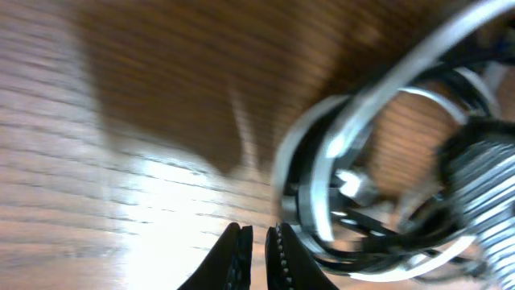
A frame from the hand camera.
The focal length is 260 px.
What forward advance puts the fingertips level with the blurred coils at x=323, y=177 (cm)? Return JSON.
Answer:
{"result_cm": 2.6}
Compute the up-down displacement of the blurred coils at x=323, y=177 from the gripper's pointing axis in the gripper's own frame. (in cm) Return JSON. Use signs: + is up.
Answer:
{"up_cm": 0.9}
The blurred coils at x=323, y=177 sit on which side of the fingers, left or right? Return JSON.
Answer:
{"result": "right"}
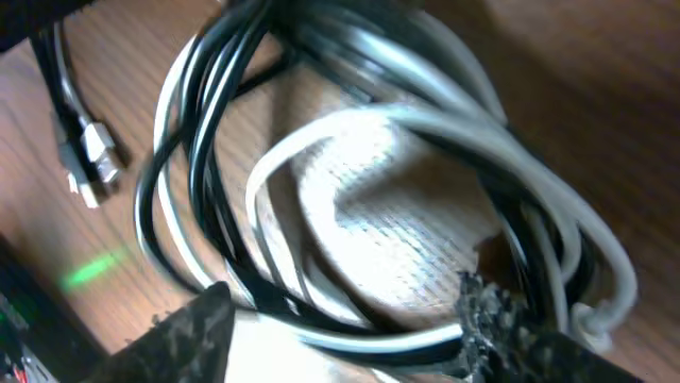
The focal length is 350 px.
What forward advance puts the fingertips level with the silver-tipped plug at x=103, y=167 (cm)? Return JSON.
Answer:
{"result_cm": 8.6}
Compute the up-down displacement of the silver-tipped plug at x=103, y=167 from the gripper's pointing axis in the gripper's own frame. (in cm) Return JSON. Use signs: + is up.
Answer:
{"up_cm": 1.1}
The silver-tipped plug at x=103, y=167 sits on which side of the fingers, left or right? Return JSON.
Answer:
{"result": "left"}
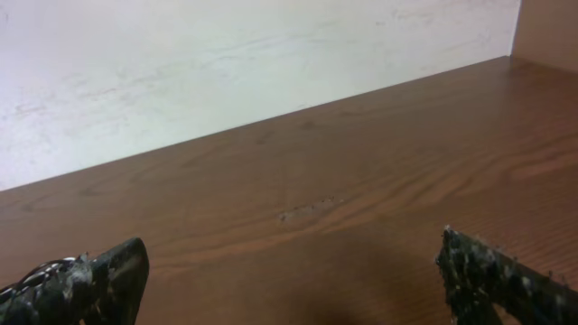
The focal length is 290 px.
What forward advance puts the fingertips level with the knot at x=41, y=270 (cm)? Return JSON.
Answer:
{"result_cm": 18.4}
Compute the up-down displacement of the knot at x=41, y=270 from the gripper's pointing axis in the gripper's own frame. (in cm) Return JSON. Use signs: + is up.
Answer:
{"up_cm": -18.8}
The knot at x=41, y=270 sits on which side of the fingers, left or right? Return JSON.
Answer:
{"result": "left"}
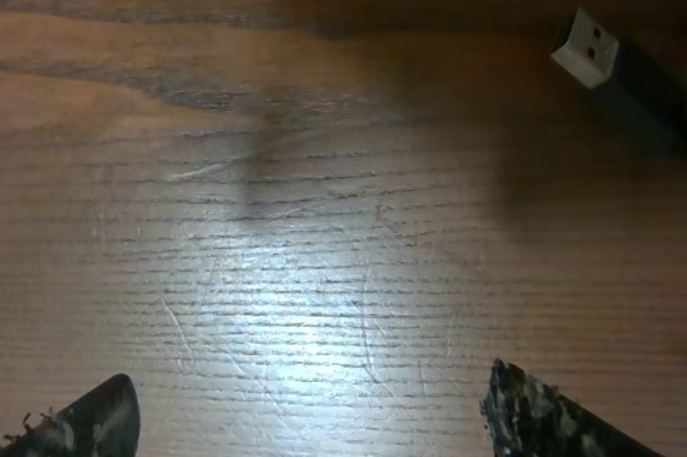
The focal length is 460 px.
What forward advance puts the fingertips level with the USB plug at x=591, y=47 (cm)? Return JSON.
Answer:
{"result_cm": 3.0}
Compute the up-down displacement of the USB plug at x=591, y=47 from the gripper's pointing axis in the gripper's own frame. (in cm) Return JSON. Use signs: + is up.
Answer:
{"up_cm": 7.1}
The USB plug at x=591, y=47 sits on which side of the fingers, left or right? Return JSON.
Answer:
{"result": "right"}
